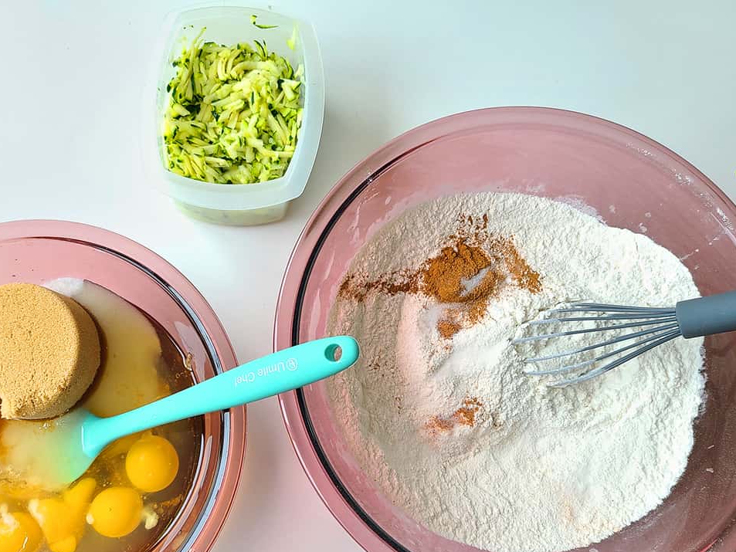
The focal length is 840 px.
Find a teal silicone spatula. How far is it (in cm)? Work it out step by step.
Pixel: (194, 402)
Opposite edges: (41, 458), (354, 343)
Size in the image = √((354 − 41)² + (458 − 343)²) = 333 px
Physical size ≈ 19.1 cm
Depth = focal length × physical size ÷ size in the image = 840 × 19.1 ÷ 333 = 48.2 cm
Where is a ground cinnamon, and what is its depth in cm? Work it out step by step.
Pixel: (455, 275)
Opposite edges: (342, 297), (527, 264)
Size in the image = √((527 − 342)² + (297 − 264)²) = 188 px
Physical size ≈ 12.4 cm
Depth = focal length × physical size ÷ size in the image = 840 × 12.4 ÷ 188 = 55.4 cm
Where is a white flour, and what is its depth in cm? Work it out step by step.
Pixel: (518, 416)
Opposite edges: (351, 272), (673, 480)
Size in the image = √((673 − 351)² + (480 − 272)²) = 383 px
Physical size ≈ 25.0 cm
Depth = focal length × physical size ÷ size in the image = 840 × 25.0 ÷ 383 = 54.8 cm
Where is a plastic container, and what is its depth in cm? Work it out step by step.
Pixel: (308, 134)
Opposite edges: (227, 223), (243, 8)
Size in the image = √((243 − 227)² + (223 − 8)²) = 216 px
Physical size ≈ 14.3 cm
Depth = focal length × physical size ÷ size in the image = 840 × 14.3 ÷ 216 = 55.6 cm
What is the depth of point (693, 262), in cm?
55.8
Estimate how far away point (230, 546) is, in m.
0.575
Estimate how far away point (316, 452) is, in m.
0.516
